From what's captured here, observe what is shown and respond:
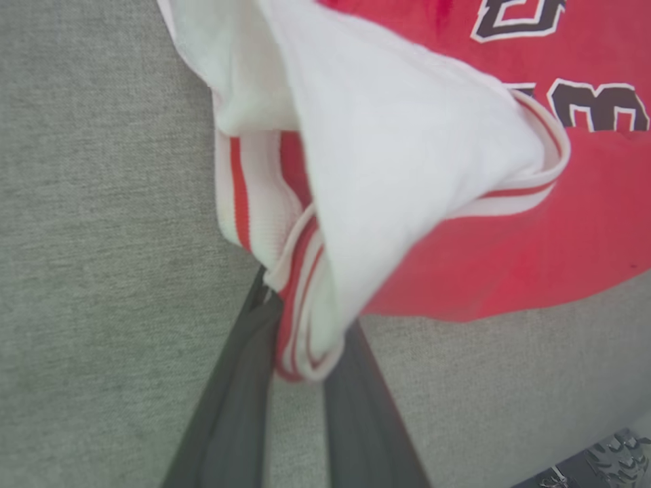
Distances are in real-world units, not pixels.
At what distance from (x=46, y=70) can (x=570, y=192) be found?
0.224 metres

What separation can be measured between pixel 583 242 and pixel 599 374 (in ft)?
0.317

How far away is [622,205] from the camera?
164 millimetres

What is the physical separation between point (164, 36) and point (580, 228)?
0.204 m

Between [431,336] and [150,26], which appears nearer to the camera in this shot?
[150,26]

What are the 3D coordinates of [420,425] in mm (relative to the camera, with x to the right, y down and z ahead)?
(45, 87, 162)

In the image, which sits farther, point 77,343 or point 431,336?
point 431,336

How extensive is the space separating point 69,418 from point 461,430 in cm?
17.3

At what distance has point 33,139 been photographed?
111 mm

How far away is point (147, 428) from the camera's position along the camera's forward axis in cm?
12.4

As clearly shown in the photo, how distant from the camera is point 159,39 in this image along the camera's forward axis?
0.123 metres

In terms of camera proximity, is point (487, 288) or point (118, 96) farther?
point (487, 288)

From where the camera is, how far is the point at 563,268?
6.47 inches

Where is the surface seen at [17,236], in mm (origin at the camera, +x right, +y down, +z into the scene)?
(-108, -3, 110)

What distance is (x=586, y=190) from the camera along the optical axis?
157 millimetres

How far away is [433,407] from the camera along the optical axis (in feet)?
0.539

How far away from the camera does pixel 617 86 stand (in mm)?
185

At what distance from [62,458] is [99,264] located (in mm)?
73

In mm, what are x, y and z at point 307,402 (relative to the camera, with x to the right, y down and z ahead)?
(-8, 68, 144)

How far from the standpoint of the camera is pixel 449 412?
167 mm

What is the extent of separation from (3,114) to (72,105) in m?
0.023
